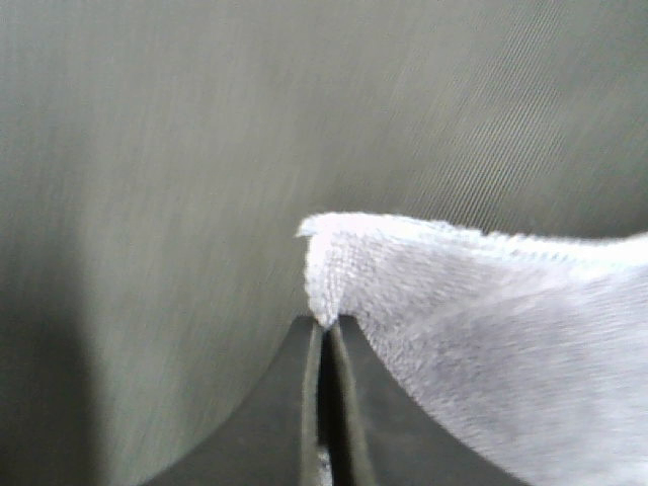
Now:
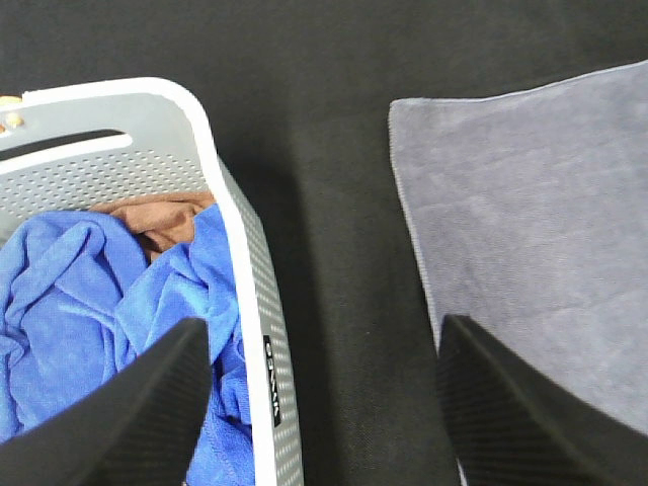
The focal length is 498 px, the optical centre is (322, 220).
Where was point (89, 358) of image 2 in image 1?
out of view
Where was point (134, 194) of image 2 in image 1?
out of view
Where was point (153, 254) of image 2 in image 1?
out of view
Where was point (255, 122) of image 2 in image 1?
[19, 222]
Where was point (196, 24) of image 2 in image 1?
out of view
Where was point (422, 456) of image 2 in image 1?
out of view
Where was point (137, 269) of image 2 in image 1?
out of view
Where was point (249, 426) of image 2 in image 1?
out of view
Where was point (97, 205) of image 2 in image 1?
out of view
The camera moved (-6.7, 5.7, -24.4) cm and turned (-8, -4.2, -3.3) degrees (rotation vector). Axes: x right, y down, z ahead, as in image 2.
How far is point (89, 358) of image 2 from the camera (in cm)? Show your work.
Same point in image 1: out of view, so can't triangulate
Depth by eye ~ 38.3 cm
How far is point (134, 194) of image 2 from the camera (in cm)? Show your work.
Same point in image 1: out of view, so can't triangulate
Depth by eye ~ 44.8 cm
